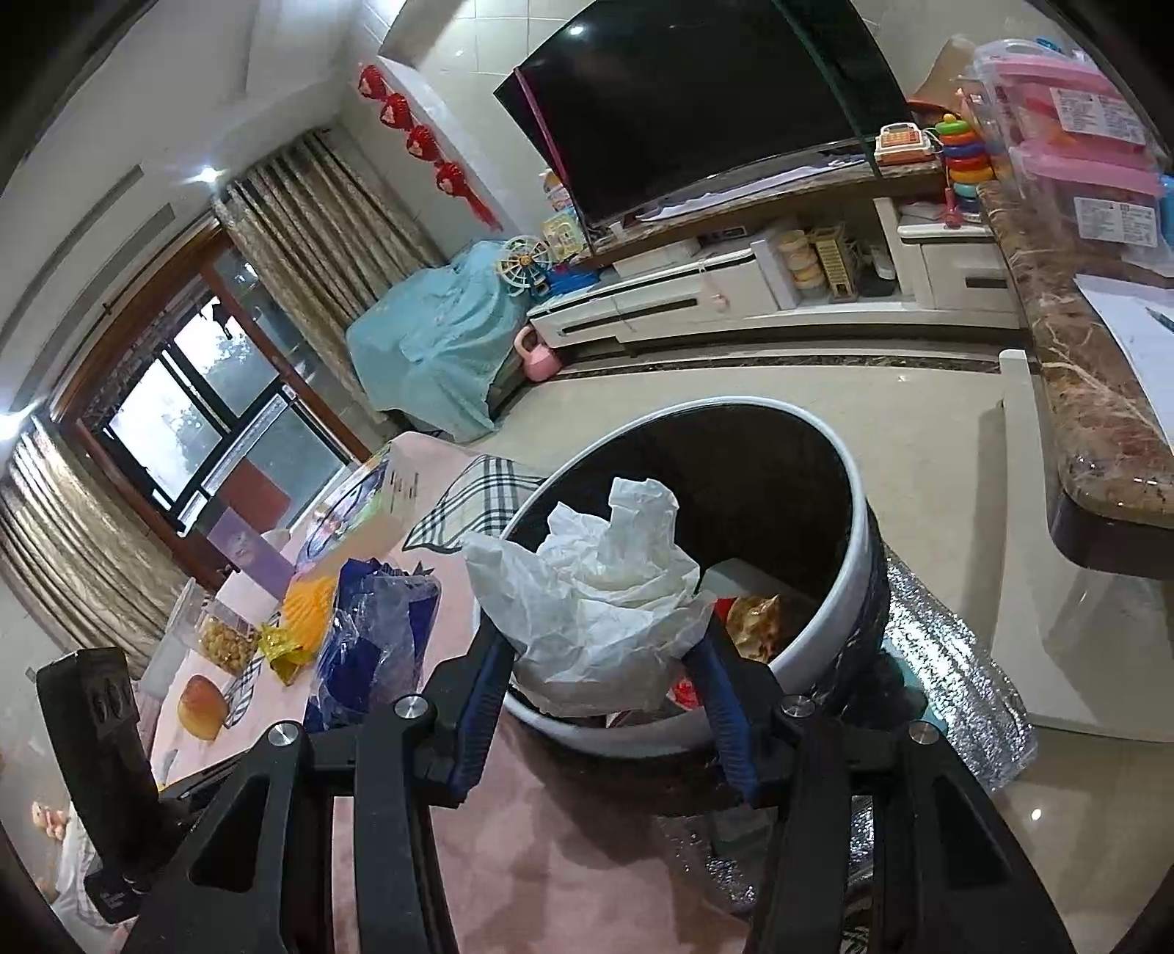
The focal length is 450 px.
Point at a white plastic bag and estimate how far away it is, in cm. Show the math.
Pixel: (601, 614)
Edge pixels: (510, 642), (699, 569)
Apparent span = sqrt((699 - 510)**2 + (642 - 569)**2) = 203 px
True span ~ 5.0 cm
Distance from the camera = focal length * true span / apparent span = 450 * 5.0 / 203 = 11.1 cm
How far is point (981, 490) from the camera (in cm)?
56.0
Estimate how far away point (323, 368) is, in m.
2.312
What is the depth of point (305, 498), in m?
3.411
